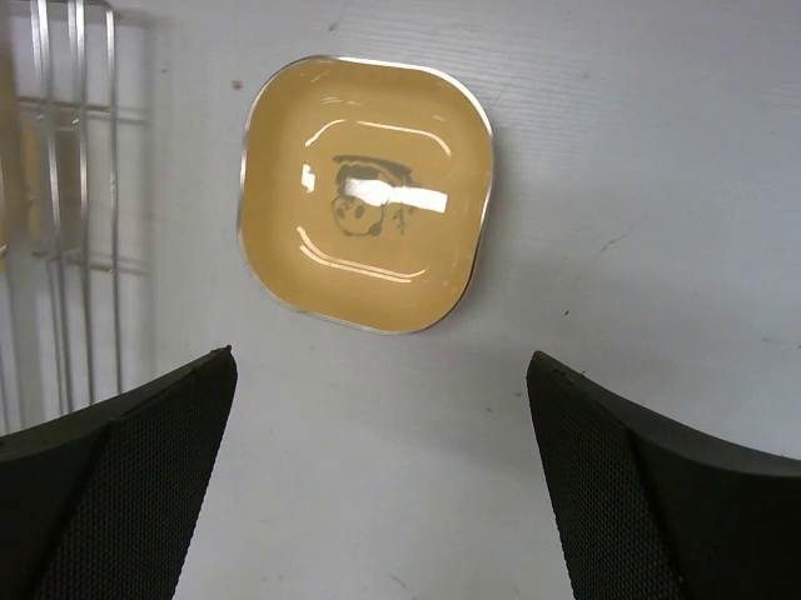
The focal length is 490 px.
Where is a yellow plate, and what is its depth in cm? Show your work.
Position in the image: (368, 155)
Edges: (345, 321), (382, 62)
Apparent size = √((382 - 345)² + (321 - 62)²) = 262 px
Real size ≈ 14.7 cm
Depth = focal length × real size / apparent size = 490 × 14.7 / 262 = 27.5 cm
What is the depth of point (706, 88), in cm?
25.0
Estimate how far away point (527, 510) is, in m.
0.33
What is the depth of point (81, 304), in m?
0.39
